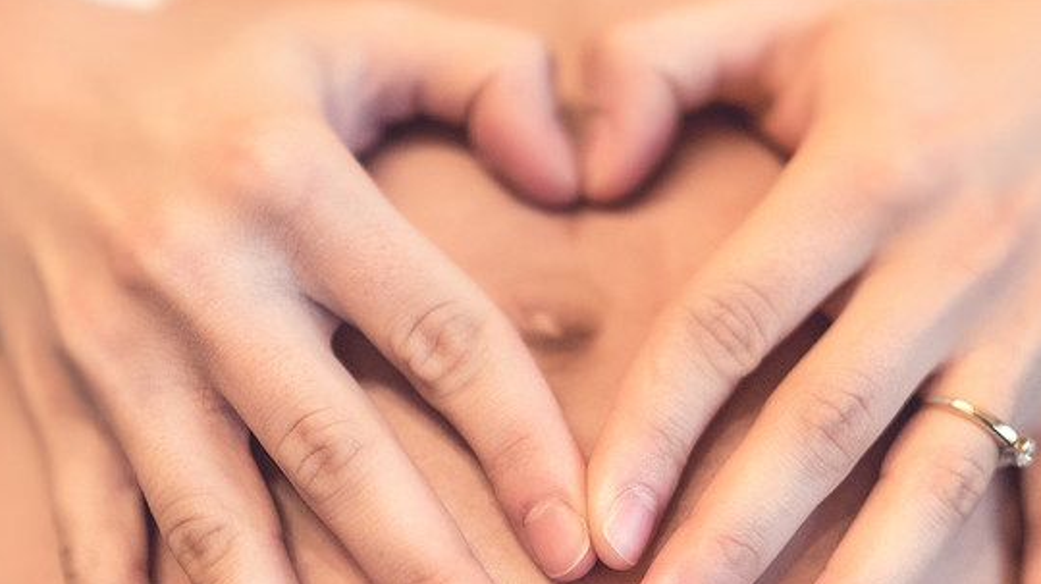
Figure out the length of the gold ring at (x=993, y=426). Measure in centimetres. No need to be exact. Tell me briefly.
close to 2 centimeters
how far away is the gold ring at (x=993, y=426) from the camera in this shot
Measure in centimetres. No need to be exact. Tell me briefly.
Estimated at 21 centimeters.
